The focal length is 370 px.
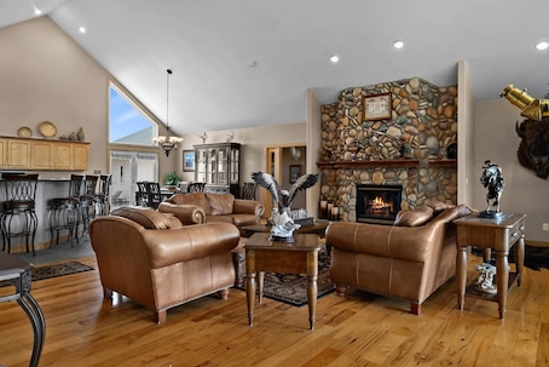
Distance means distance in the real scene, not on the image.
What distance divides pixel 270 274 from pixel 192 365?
2.00 m

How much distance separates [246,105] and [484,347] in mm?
7388

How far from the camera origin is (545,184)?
6.34 meters

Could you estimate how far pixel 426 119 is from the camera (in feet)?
22.1

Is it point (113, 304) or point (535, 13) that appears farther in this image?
point (535, 13)

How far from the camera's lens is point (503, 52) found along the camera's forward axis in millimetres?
5735

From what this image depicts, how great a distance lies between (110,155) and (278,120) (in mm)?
4901

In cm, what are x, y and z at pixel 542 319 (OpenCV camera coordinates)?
(209, 106, 304)

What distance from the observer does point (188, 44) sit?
25.1 ft

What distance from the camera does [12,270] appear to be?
130cm

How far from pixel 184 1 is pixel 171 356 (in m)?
6.17

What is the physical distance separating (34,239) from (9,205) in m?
0.74

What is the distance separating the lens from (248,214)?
19.7 ft

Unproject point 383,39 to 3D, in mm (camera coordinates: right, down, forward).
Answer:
(1732, -2295, 6095)

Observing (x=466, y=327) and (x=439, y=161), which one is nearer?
(x=466, y=327)

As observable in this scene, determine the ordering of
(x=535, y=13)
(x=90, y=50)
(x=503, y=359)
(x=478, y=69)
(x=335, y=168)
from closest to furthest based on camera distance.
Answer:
(x=503, y=359)
(x=535, y=13)
(x=478, y=69)
(x=335, y=168)
(x=90, y=50)

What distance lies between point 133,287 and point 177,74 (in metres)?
6.84

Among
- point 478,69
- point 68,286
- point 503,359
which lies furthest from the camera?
point 478,69

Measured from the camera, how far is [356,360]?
7.51ft

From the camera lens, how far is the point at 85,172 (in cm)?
977

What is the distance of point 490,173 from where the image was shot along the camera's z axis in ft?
10.5

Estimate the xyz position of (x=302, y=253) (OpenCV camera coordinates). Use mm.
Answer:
(199, 509, 2716)

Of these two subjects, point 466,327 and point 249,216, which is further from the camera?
point 249,216
